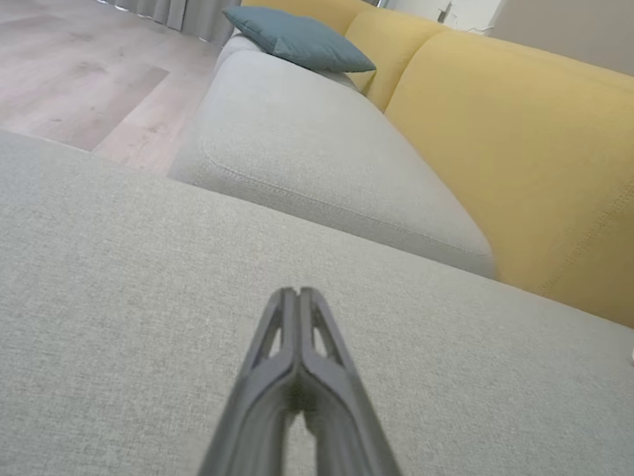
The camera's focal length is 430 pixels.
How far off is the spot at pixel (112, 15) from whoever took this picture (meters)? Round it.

approximately 3.0 m

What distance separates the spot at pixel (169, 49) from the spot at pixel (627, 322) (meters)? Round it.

approximately 2.8 m

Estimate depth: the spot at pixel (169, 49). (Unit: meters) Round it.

approximately 2.7 m

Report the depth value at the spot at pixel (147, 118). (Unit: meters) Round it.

approximately 1.6 m

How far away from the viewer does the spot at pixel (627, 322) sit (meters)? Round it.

approximately 0.8 m

